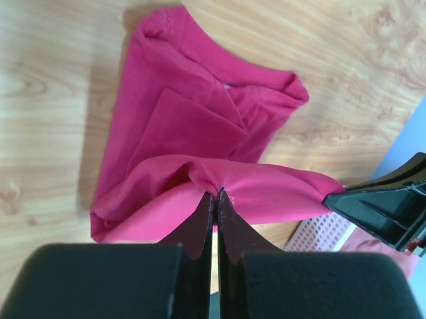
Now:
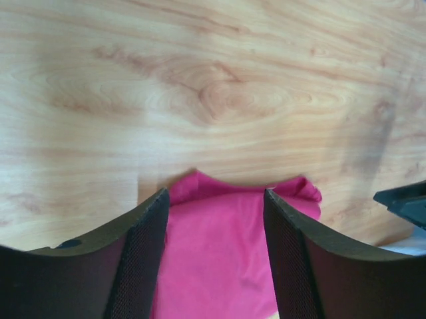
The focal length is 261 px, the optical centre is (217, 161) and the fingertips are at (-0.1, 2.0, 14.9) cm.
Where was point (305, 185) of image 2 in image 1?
[294, 80]
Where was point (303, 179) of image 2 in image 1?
[293, 74]
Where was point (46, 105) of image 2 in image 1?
out of view
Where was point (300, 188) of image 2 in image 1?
[288, 83]
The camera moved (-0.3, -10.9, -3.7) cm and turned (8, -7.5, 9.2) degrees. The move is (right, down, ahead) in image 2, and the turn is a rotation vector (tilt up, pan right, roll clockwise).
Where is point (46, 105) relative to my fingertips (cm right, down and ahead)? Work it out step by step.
In image 1: out of view, so can't triangulate
Depth: about 17.3 cm
Right of the camera: about -11.5 cm
Down from the camera: about -3.8 cm
From the fingertips = (right, down, depth) - fingertips = (-11.5, -3.8, 17.3) - (-0.1, 2.0, 14.9) = (-11.4, -5.8, 2.4) cm
Would closing now pinch that exact spot? no
